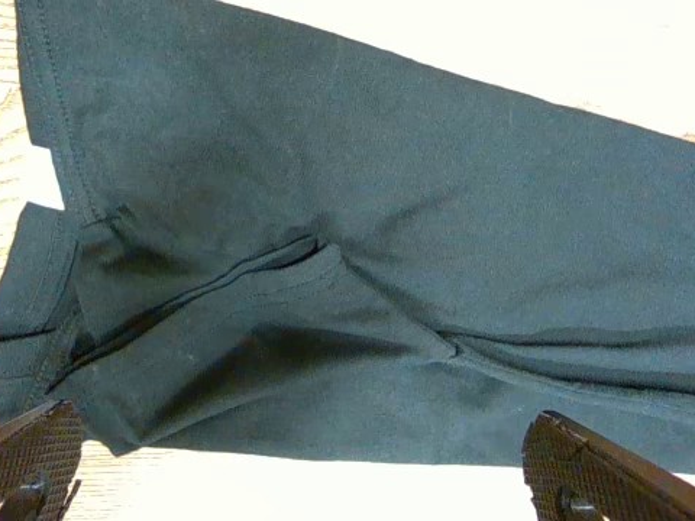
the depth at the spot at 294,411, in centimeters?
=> 25.6 cm
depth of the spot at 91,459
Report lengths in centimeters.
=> 24.8 cm
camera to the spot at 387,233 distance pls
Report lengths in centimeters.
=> 24.6 cm
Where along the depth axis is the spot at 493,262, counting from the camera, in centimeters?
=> 25.7 cm
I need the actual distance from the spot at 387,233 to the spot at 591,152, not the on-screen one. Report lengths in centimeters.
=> 11.4 cm
